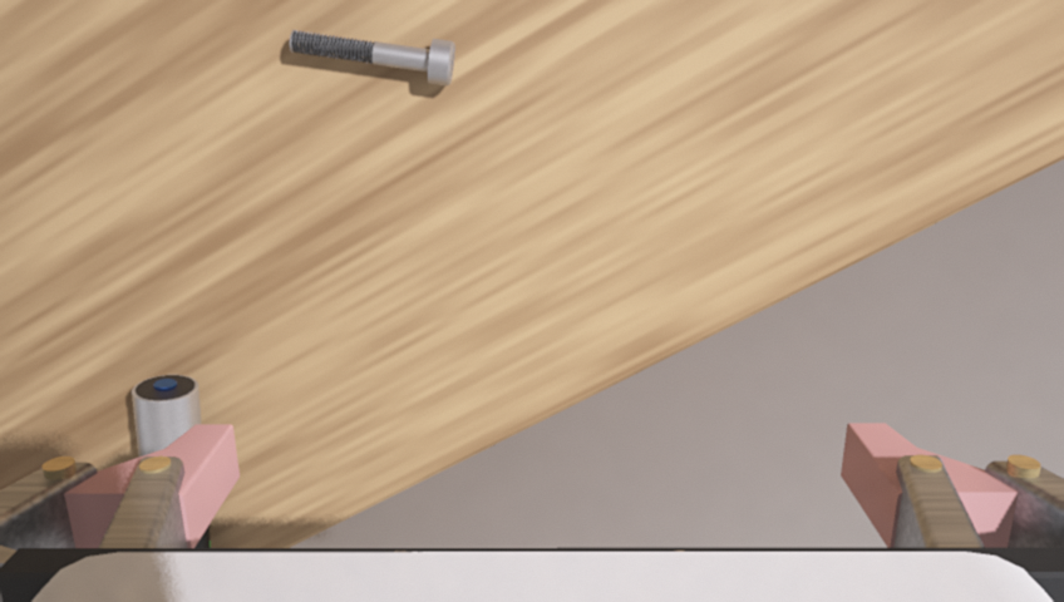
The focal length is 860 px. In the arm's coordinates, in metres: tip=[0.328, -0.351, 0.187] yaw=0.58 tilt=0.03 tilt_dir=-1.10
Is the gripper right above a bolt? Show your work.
Bolt: at (380, 53)
Going straight down, the gripper lands at: (539, 270)
Gap right in the picture ≈ -0.041 m
Gap up in the picture ≈ 0.062 m
Picture right, in the arm's axes = (cos(yaw), sin(yaw)) = (cos(0.58), sin(0.58)) = (0.836, 0.548)
Picture up, in the arm's axes = (-sin(yaw), cos(yaw)) = (-0.548, 0.836)
Move = gap right × picture right + gap up × picture up = -0.041 × (0.836, 0.548) + 0.062 × (-0.548, 0.836) = (-0.068, 0.029) m
Target = tip + move = (0.328, -0.351) + (-0.068, 0.029) = (0.260, -0.322) m
Distance to move = √((-0.068)² + 0.029²) = 0.074 m
Lined up (within 0.02 m)? 0.074 ≥ 0.02, so no
